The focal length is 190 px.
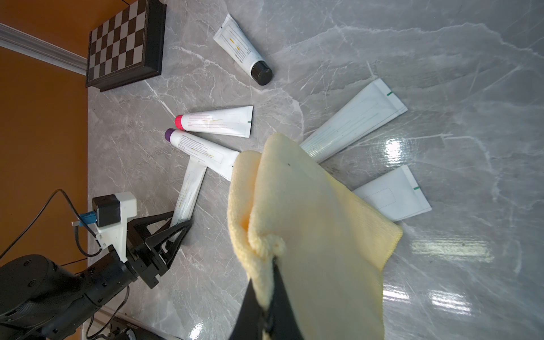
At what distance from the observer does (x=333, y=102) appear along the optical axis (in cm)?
25.7

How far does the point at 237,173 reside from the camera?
112 millimetres

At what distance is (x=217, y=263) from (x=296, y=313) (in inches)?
11.62

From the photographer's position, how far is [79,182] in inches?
24.57

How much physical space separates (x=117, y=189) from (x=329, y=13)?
62.6 cm

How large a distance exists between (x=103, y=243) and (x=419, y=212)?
1.381 ft

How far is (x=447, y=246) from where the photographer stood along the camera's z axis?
195mm

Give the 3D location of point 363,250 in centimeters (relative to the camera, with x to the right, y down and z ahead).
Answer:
(9.2, 7.5, 18.1)

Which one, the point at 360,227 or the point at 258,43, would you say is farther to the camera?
the point at 258,43

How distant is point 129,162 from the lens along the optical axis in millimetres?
503

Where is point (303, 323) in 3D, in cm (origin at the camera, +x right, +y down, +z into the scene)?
(1.7, 6.6, 8.5)

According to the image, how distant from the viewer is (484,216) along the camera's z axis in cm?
18.3

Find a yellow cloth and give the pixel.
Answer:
(308,221)

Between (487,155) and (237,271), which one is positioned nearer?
(487,155)

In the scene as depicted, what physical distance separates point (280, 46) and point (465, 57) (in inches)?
8.74

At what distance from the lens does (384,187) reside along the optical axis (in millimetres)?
219

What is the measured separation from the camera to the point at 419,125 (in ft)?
0.690

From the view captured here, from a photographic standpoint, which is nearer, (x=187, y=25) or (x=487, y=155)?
(x=487, y=155)
